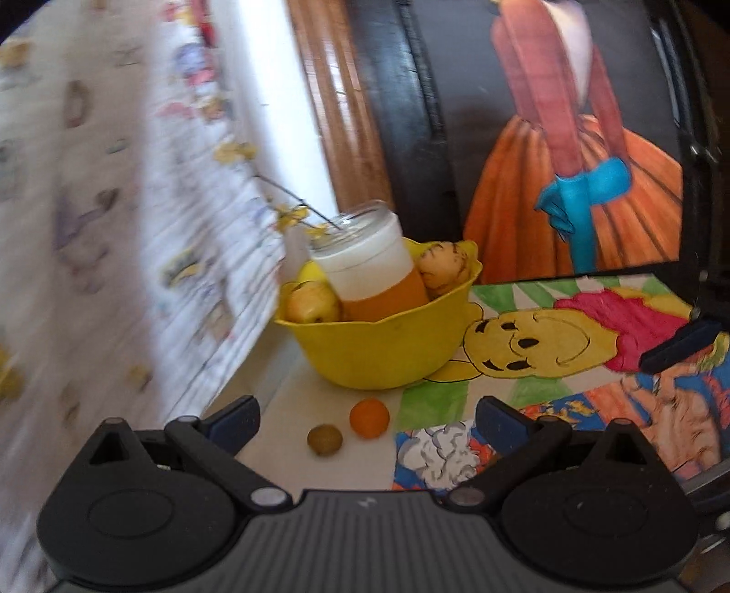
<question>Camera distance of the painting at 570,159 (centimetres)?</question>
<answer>About 54.4cm.</answer>
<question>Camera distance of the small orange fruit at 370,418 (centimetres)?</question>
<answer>About 26.9cm.</answer>
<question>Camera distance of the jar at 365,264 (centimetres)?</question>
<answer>About 28.0cm.</answer>
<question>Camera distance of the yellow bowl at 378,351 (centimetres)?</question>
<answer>About 27.3cm.</answer>
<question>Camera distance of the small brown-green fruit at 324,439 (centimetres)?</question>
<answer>About 26.1cm.</answer>
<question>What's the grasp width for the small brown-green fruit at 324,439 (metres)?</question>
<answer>0.028m or so.</answer>
